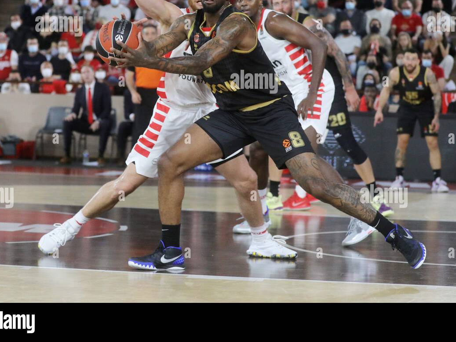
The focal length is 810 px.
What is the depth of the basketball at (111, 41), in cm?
495.7
